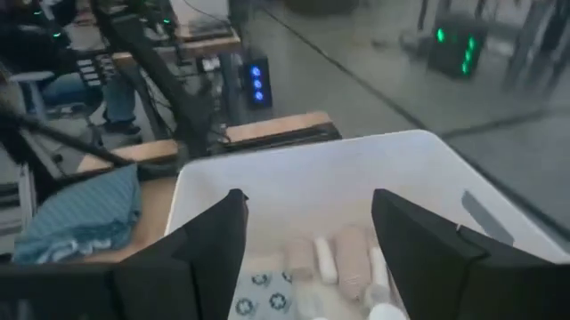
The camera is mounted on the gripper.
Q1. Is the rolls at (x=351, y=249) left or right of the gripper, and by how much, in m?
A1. I need to move sideways to line up with the rolls at (x=351, y=249), and the move is 0.096 m right.

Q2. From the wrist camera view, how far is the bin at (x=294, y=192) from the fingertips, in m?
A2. The distance separating the bin at (x=294, y=192) from the fingertips is 0.368 m.

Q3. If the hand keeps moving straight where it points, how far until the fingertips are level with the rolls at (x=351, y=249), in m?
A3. Along the gripper's pointing direction, the rolls at (x=351, y=249) lies ahead of the fingertips by 0.290 m.

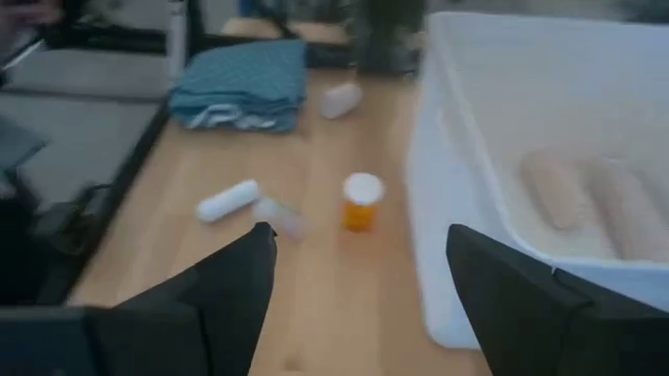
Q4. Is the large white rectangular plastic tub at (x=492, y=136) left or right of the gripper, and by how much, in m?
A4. I need to move sideways to line up with the large white rectangular plastic tub at (x=492, y=136), and the move is 0.205 m right.

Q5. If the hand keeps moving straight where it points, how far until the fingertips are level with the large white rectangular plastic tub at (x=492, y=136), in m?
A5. Along the gripper's pointing direction, the large white rectangular plastic tub at (x=492, y=136) lies ahead of the fingertips by 0.362 m.

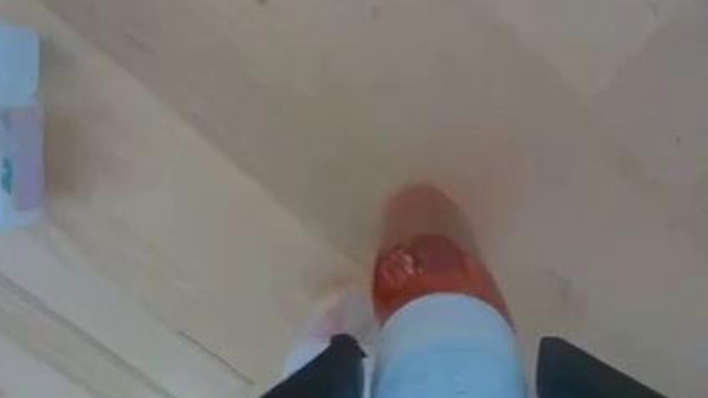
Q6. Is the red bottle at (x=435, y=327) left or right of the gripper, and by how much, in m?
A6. I need to move sideways to line up with the red bottle at (x=435, y=327), and the move is 0.003 m left.

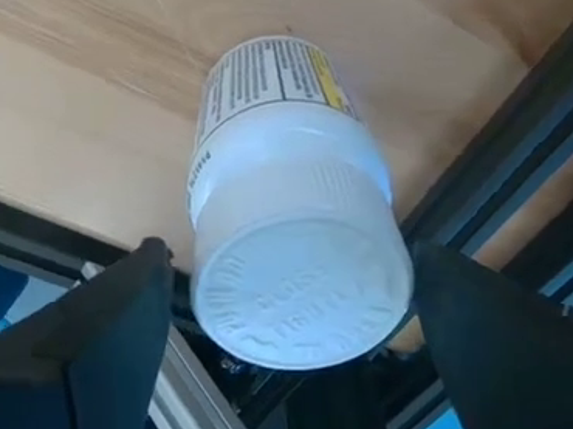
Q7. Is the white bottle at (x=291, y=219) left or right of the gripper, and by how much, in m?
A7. I need to move sideways to line up with the white bottle at (x=291, y=219), and the move is 0.004 m left.

